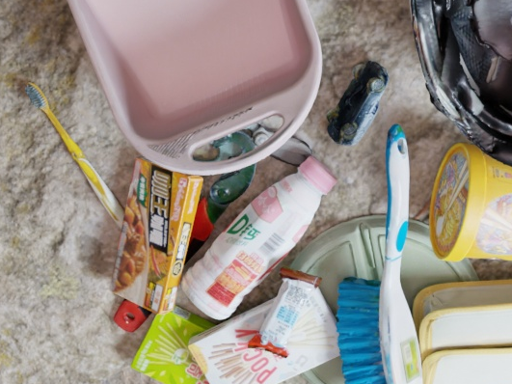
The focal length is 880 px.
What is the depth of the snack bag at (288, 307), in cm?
92.1
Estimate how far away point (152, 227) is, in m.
0.930
